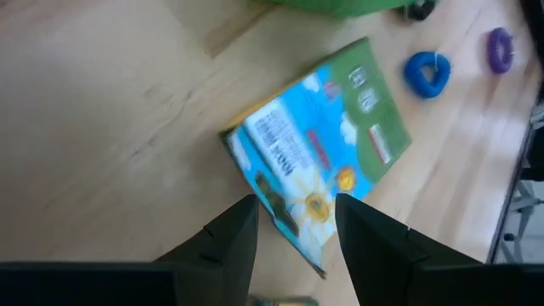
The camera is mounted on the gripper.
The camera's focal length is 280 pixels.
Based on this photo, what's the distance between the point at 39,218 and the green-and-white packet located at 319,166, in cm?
approx. 11.1 centimeters

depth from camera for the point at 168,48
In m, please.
approx. 0.122 meters

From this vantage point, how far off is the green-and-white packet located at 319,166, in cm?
approx. 13.1 centimeters

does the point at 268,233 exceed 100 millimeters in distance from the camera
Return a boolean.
true

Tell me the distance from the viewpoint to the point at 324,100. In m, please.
approx. 0.134 meters

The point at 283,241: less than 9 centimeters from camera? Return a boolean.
false

